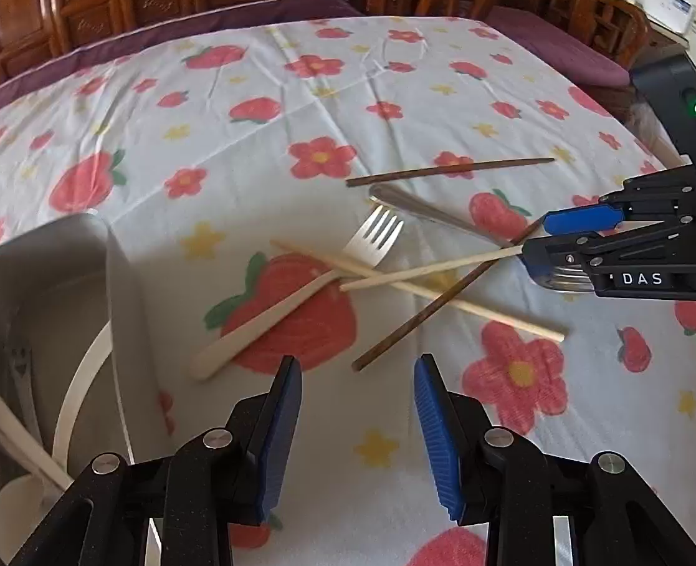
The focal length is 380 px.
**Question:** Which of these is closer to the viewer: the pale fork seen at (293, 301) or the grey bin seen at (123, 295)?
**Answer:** The grey bin

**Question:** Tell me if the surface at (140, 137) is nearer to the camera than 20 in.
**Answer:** Yes

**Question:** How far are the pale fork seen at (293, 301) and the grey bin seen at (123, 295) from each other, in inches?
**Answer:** 3.7 in

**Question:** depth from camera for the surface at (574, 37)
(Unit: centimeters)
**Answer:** 99.0 cm

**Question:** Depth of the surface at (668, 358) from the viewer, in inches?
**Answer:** 8.1 in

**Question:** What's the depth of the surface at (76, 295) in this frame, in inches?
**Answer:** 8.2 in

